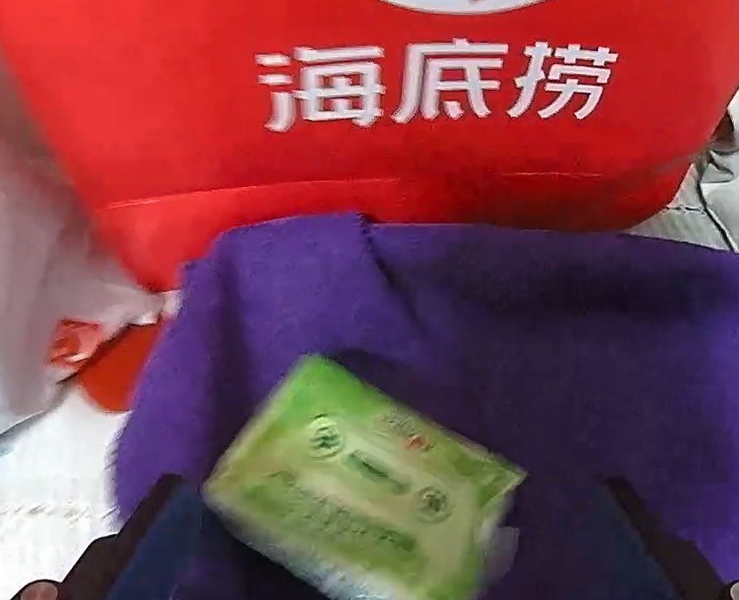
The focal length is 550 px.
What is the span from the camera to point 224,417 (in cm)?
15.3

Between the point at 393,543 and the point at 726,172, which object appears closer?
the point at 393,543

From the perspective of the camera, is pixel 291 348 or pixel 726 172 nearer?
pixel 291 348

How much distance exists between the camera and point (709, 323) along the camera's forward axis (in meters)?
0.196

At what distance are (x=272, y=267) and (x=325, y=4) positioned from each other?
3.33 inches

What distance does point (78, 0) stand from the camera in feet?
0.320

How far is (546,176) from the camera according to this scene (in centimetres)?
17.5

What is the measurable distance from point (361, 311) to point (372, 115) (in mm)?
63

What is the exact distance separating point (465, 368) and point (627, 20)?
4.97 inches

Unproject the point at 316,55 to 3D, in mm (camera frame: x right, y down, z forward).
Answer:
(-13, -60, 125)

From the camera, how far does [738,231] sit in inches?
8.88

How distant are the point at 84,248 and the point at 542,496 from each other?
0.191m

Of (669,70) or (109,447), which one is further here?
(109,447)

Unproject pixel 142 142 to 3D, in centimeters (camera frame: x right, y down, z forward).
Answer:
(-6.4, -4.5, 14.1)

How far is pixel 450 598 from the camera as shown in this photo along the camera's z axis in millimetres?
127

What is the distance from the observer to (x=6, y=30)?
98mm

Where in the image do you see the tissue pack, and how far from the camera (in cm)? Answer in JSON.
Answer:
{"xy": [363, 500], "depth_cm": 13.6}

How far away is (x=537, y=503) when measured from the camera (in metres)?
0.167
